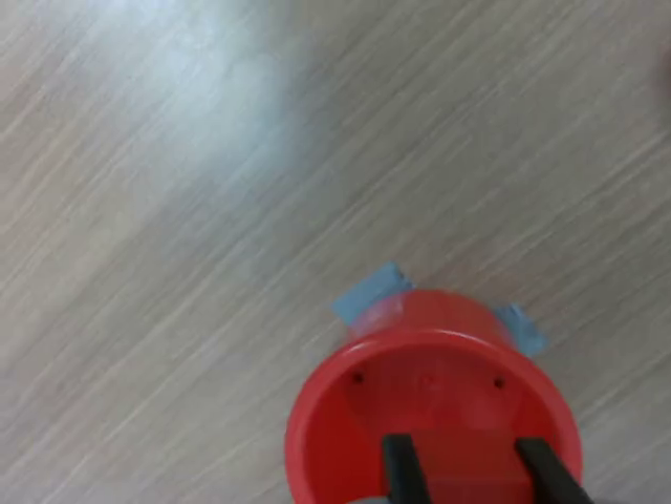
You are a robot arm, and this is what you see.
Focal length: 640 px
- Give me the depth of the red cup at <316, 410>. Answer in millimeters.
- 216 mm from the camera.
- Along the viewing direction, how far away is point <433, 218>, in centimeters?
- Roughly 26.5 cm from the viewpoint.
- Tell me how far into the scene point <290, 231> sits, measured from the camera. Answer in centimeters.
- Somewhere near 27.4 cm.
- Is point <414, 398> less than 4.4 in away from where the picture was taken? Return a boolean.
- false
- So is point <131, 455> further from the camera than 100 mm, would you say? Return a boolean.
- true
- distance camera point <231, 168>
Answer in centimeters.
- Approximately 27.1 cm.
